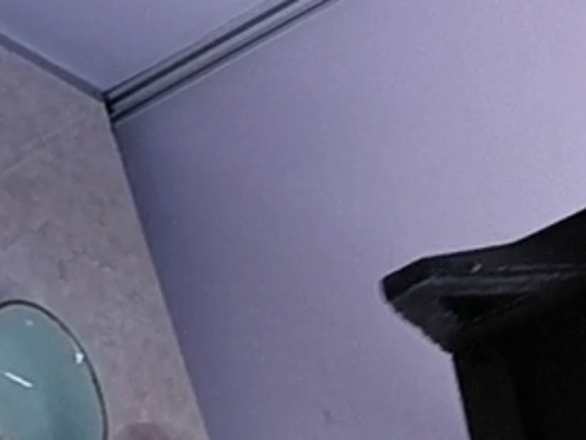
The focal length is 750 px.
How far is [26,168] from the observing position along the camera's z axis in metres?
0.625

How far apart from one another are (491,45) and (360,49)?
15.2 cm

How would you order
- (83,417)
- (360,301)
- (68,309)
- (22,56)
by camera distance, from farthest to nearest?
1. (360,301)
2. (22,56)
3. (68,309)
4. (83,417)

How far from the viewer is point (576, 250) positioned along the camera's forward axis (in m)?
0.210

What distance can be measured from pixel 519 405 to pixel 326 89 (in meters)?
0.662

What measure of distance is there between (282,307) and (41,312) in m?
0.405

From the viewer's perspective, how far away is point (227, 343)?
836mm

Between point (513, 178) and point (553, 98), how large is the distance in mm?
98

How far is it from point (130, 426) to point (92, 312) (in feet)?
0.344

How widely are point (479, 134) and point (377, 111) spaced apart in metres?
0.118

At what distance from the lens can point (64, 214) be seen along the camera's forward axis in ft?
2.162

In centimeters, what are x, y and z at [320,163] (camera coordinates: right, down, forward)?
(3.1, -6.2, 84.0)

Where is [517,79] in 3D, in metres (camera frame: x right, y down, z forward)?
(0.247, -0.147, 0.783)

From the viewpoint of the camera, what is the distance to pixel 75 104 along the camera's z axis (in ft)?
2.534

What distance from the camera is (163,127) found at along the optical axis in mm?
913

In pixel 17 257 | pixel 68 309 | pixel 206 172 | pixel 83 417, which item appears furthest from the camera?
pixel 206 172

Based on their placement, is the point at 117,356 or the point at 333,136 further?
the point at 333,136

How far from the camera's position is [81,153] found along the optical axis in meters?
0.738

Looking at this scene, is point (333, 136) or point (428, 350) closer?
point (428, 350)

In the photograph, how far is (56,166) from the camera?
0.678 m

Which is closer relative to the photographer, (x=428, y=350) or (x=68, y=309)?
(x=68, y=309)

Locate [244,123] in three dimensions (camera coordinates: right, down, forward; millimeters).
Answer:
(-57, -114, 878)

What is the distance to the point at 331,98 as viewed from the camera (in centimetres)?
85.0
